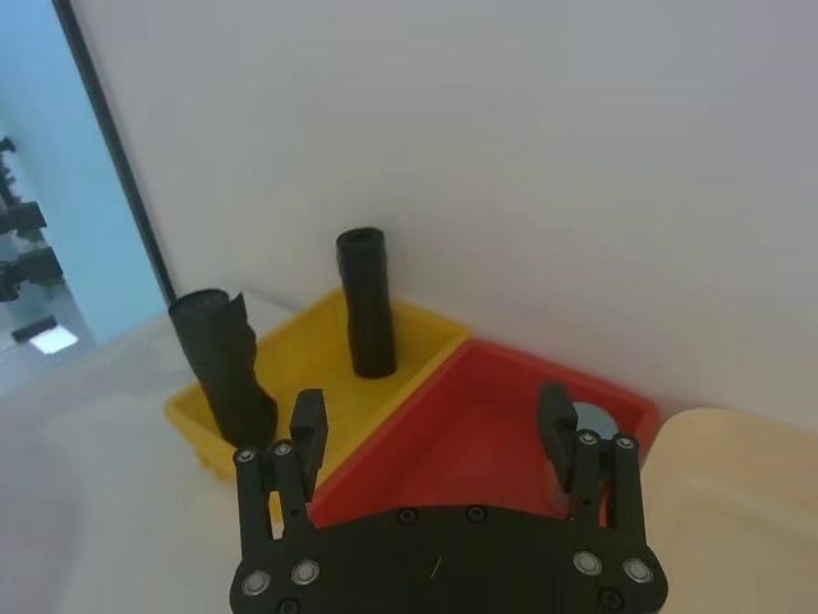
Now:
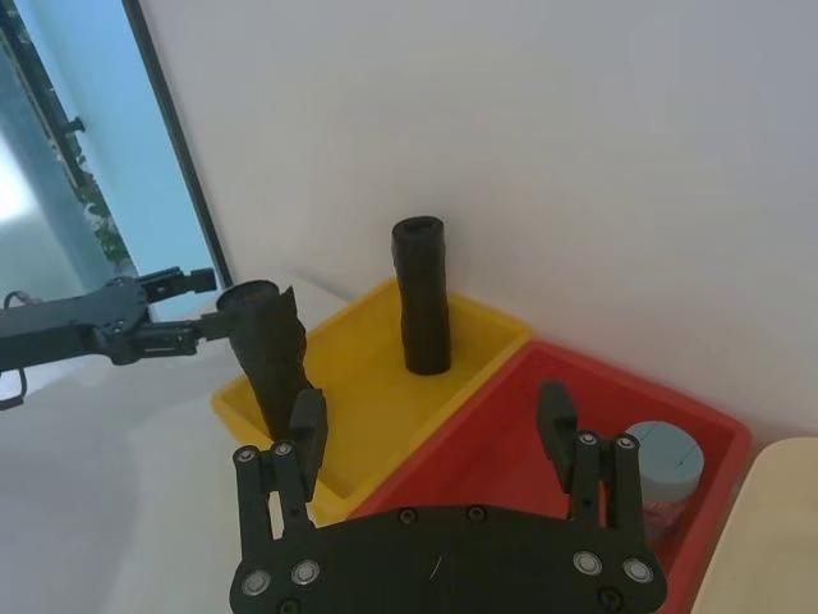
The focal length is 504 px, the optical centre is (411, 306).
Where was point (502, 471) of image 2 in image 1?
[446, 460]
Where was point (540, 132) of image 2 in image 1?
[466, 149]
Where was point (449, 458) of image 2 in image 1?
[395, 449]
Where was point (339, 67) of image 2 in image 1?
[281, 88]
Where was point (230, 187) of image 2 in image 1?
[173, 203]
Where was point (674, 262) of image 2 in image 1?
[586, 262]
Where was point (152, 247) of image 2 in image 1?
[89, 266]
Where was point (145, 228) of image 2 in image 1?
[80, 246]
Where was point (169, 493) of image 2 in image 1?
[121, 503]
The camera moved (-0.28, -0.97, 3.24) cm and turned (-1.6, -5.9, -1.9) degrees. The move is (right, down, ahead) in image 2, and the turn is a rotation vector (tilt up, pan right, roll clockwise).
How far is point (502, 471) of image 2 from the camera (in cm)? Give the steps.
Same point in image 1: (446, 460)
Lens distortion: small
Corrected for the turn = (446, 460) rotated by (1.6, 5.9, 1.9) degrees = (493, 448)
Parallax in y = 448 − 471 = -23 px
Pixels from centre = 448 − 306 = 142 px
Depth = (focal length × move down − pixels from centre × move ahead) / parallax = (504 × (-0.97) − 142 × 3.24) / (-23) = (-488.88 − 460.08) / (-23) = -948.96 / (-23) = 41.3 cm
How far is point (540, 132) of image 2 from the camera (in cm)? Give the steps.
Same point in image 1: (466, 149)
Lens distortion: small
Corrected for the turn = (466, 149) rotated by (1.6, 5.9, 1.9) degrees = (526, 133)
Parallax in x = 526 − 540 = -14 px
Pixels from centre = 526 − 411 = 115 px
Depth = (focal length × move right − pixels from centre × move ahead) / parallax = (504 × (-0.28) − 115 × 3.24) / (-14) = (-141.12 − 372.6) / (-14) = -513.72 / (-14) = 36.7 cm
